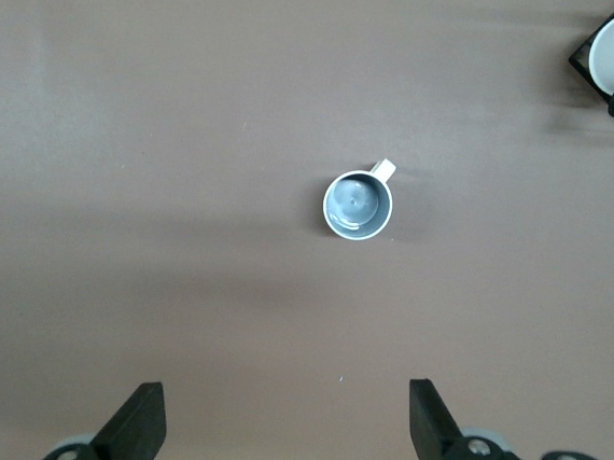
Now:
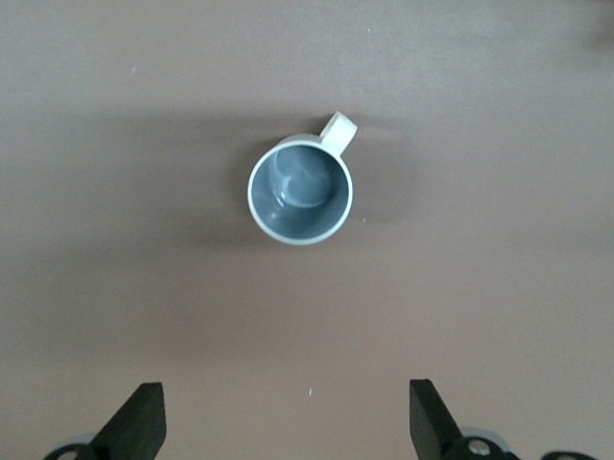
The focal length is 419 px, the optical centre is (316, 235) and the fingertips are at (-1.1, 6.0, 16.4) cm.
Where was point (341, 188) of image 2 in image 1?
[383, 206]
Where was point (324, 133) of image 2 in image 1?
[374, 168]
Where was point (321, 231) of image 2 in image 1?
[369, 231]
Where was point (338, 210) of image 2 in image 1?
[380, 220]
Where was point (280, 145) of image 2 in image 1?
[345, 174]
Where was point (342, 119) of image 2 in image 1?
[386, 160]
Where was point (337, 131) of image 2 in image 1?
[384, 167]
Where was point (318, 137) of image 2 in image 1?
[369, 171]
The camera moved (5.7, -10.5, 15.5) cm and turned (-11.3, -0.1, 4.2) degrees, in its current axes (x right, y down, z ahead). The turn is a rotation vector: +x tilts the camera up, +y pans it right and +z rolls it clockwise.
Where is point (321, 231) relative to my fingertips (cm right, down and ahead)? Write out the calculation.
Match in image 1: (369, 231)
Lens distortion: small
Without the rotation = (369, 231) rotated by (11.3, 0.1, -4.2) degrees = (367, 143)
Disparity in y = 143 - 231 = -88 px
Pixels from centre = 143 - 235 = -92 px
Depth = (focal length * move down - pixels from centre * move ahead) / disparity = (419 * (-10.5) - (-92) * 15.5) / (-88) = (-4399.5 - (-1426)) / (-88) = -2973.5 / (-88) = 33.8 cm
Right of the camera = (x - centre x) * depth / focal length = (321 - 316) * 33.8 / 419 = 0.4 cm
Down from the camera = (y - centre y) * depth / focal length = (231 - 235) * 33.8 / 419 = -0.3 cm
Offset = (right, down, depth) - fingertips = (0.4, -0.3, 33.8) - (-1.1, 6.0, 16.4) = (1.5, -6.3, 17.4) cm
If I closed now, would that point be between the fingertips? no
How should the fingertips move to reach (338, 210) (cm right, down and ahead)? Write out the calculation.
Match in image 1: (380, 220)
Lens distortion: small
Without the rotation = (380, 220) rotated by (11.3, 0.1, -4.2) degrees = (378, 131)
Disparity in y = 131 - 210 = -79 px
Pixels from centre = 131 - 235 = -104 px
Depth = (focal length * move down - pixels from centre * move ahead) / disparity = (419 * (-10.5) - (-104) * 15.5) / (-79) = (-4399.5 - (-1612)) / (-79) = -2787.5 / (-79) = 35.3 cm
Right of the camera = (x - centre x) * depth / focal length = (338 - 316) * 35.3 / 419 = 1.9 cm
Down from the camera = (y - centre y) * depth / focal length = (210 - 235) * 35.3 / 419 = -2.1 cm
Offset = (right, down, depth) - fingertips = (1.9, -2.1, 35.3) - (-1.1, 6.0, 16.4) = (3.0, -8.1, 18.9) cm
If I closed now, would that point be between the fingertips? no
